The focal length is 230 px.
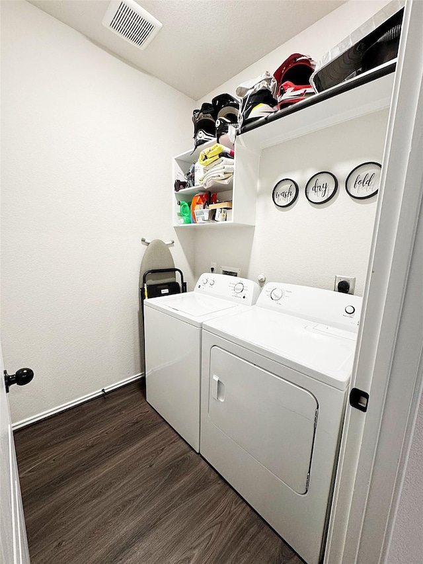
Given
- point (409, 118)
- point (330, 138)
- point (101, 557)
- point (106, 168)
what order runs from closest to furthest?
point (409, 118) → point (101, 557) → point (330, 138) → point (106, 168)

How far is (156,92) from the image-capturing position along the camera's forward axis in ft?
6.80

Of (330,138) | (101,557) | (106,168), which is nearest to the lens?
(101,557)

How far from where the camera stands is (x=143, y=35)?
5.32 feet

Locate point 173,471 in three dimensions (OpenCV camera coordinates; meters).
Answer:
(-0.23, 1.14, 1.40)

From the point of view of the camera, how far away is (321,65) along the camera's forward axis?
1.14 metres

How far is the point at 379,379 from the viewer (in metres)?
0.51

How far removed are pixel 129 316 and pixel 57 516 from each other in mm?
1306

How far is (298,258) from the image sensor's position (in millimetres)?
1719

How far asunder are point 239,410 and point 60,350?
1.45 metres

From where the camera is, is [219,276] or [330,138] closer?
[330,138]

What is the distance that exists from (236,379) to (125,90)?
232 cm

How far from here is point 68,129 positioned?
5.48ft

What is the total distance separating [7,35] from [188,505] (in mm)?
2897

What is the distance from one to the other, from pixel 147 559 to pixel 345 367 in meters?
1.19

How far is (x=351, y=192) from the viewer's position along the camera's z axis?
143 cm

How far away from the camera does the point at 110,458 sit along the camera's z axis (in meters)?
1.48

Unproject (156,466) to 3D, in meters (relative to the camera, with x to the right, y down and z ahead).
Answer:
(-0.33, 1.13, 1.43)

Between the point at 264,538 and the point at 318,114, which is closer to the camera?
the point at 264,538

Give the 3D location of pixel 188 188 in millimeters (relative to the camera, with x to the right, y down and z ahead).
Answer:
(-210, -866, 2148)

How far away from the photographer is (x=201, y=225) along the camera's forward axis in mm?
2125

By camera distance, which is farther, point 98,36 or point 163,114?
point 163,114

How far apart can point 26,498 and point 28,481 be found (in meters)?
0.12
